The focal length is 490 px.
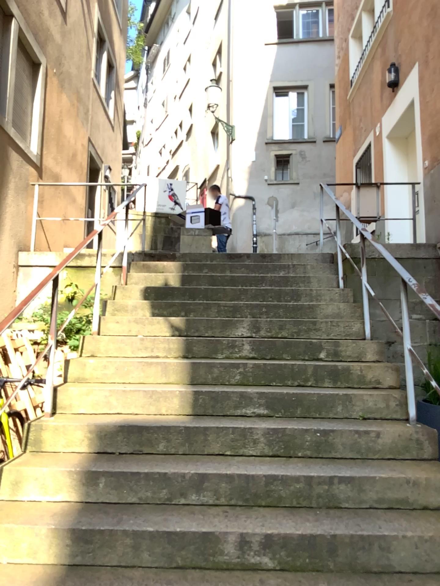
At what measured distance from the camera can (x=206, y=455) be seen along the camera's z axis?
273 centimetres

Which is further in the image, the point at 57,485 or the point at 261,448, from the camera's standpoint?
the point at 261,448

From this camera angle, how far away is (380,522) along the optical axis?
2.27 meters

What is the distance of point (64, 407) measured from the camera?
311 centimetres

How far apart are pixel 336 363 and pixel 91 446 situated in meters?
1.78

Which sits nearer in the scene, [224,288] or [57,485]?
[57,485]

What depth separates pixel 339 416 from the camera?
9.89 ft

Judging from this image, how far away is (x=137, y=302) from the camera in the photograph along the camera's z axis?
15.1ft

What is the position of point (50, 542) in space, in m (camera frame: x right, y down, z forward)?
(-0.76, 1.12, 2.17)

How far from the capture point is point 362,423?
9.68 ft

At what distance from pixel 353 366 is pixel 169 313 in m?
1.68

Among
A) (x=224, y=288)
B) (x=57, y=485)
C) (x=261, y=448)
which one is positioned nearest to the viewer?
(x=57, y=485)

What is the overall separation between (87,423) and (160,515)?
0.87 meters

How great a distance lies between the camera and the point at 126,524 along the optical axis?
221 centimetres

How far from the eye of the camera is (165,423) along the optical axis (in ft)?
9.69

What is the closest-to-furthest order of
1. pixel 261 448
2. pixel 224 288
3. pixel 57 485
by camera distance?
1. pixel 57 485
2. pixel 261 448
3. pixel 224 288

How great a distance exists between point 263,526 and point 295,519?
0.18 meters

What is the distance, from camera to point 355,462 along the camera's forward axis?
2662 mm

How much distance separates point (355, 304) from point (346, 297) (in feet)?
0.63

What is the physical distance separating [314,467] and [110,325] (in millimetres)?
2206

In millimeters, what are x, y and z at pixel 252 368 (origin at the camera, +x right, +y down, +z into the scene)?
(221, 549, 3455)

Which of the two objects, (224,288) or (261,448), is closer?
(261,448)

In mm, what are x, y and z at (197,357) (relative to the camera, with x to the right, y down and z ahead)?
(-177, 489, 3613)
